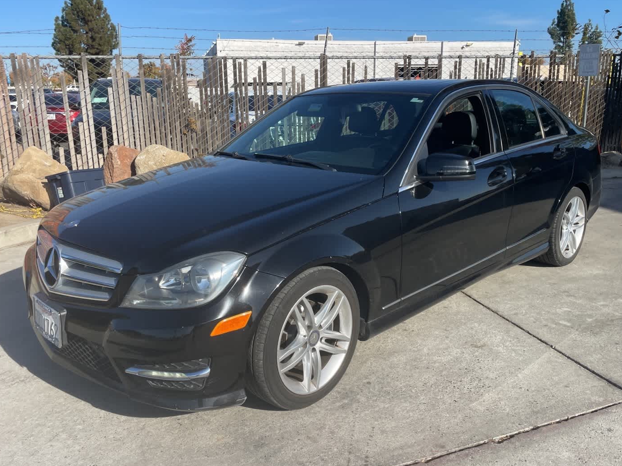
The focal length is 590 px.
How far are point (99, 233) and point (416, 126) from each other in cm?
200

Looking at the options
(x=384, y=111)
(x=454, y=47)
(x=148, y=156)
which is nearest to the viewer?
(x=384, y=111)

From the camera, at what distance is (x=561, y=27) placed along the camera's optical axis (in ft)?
252

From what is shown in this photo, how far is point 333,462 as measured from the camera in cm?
273

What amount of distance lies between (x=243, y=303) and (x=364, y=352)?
1.36m

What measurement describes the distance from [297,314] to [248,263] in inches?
16.7

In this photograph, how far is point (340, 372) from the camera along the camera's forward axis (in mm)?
3284

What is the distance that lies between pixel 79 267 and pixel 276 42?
32092 mm

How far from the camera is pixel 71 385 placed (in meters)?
3.43

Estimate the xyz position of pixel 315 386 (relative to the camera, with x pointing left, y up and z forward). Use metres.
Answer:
(-0.03, -0.82, 3.16)

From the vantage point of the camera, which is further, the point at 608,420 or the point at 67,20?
the point at 67,20

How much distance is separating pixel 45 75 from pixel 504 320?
7.43 m

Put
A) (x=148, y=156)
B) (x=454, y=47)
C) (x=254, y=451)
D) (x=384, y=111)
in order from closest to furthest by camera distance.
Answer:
(x=254, y=451) < (x=384, y=111) < (x=148, y=156) < (x=454, y=47)

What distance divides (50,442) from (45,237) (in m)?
1.12

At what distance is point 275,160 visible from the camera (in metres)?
3.97

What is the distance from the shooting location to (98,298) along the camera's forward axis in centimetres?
279

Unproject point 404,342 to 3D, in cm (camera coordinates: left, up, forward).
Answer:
(-62, -73, 392)

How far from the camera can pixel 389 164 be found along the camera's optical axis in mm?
3523

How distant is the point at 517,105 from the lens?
15.2 feet

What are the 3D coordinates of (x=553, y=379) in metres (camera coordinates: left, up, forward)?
(-1.40, -0.85, 3.43)

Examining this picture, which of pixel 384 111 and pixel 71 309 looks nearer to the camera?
pixel 71 309

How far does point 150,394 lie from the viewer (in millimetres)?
2754
